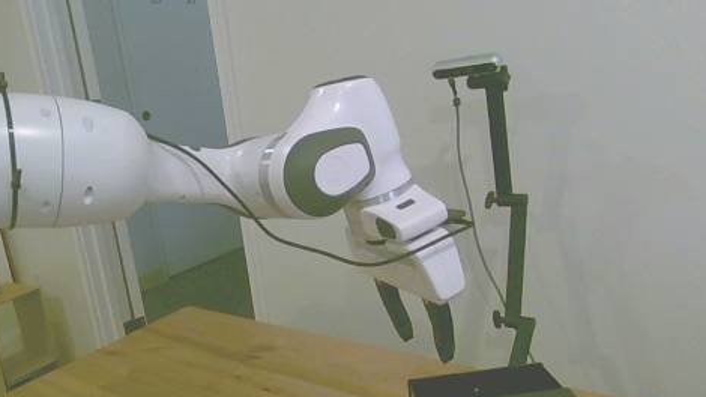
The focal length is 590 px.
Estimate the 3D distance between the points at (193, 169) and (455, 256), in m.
0.294
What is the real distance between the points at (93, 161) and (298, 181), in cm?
20.2
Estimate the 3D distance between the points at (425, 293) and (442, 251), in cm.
5.6
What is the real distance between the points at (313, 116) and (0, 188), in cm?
31.0
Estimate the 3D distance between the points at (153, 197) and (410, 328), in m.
0.388
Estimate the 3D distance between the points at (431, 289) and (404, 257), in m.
0.052
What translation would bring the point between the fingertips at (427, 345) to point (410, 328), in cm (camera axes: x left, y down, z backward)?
1.3, -1.6, -3.6
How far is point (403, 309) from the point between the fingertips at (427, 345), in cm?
5.6
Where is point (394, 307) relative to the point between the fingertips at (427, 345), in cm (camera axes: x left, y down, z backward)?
3.7, -4.5, -2.2
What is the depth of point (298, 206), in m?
0.589
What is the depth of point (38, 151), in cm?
43.7
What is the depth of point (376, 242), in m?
0.683
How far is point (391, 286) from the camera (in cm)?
76.2
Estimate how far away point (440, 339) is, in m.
0.687
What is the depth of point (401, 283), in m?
0.692
